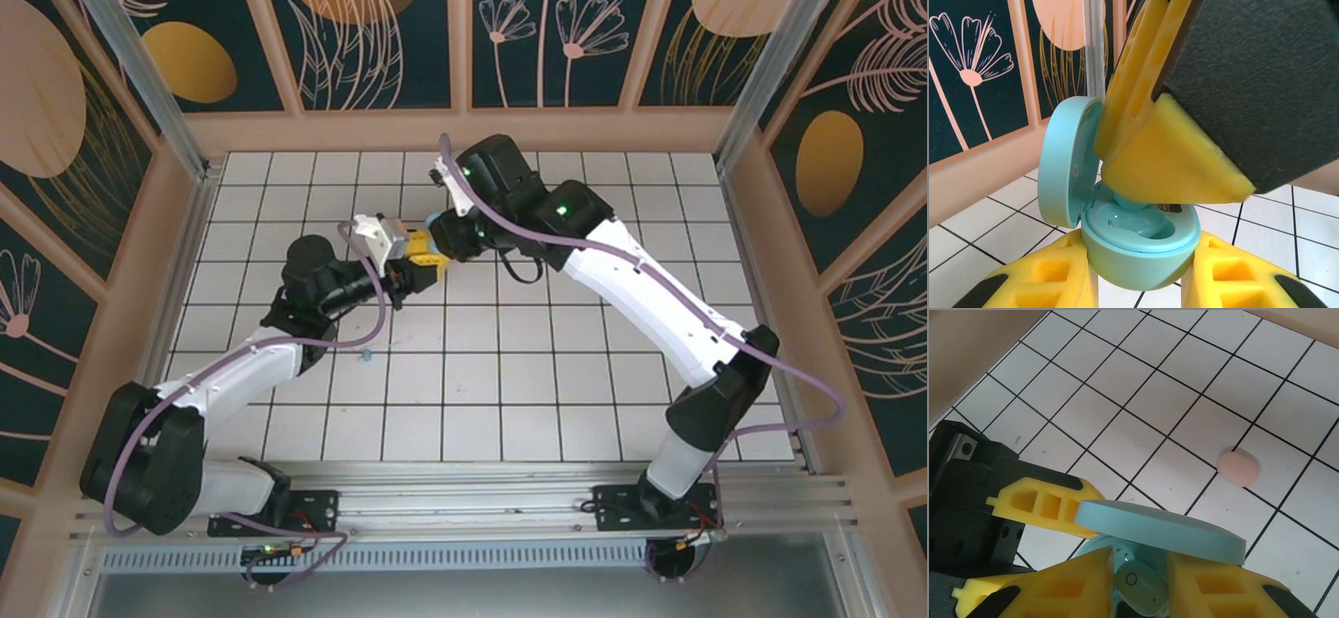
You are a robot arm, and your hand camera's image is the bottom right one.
**Question:** The pink earbud @ (x=1239, y=468) width? Reply in plain English.
**Answer:** Somewhere near 61mm.

**Question:** Checking: how far is the pink earbud @ (x=1239, y=468) from my camera right now? Reply in plain English.
**Answer:** 371mm from the camera.

